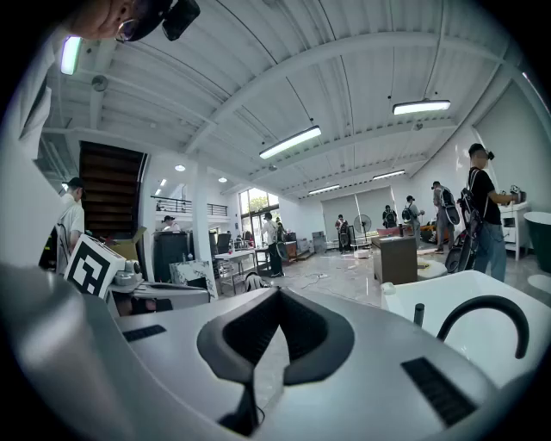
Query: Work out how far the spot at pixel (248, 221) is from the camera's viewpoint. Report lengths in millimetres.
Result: 5463 mm
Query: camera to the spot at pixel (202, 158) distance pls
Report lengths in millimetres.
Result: 2757 mm
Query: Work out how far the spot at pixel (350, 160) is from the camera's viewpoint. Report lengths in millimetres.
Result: 3941 mm
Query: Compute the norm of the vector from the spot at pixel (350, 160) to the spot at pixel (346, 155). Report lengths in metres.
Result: 0.463 m
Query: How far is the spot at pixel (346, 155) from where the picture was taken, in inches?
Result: 143.0 in
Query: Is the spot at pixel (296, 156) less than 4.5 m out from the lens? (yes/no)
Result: yes
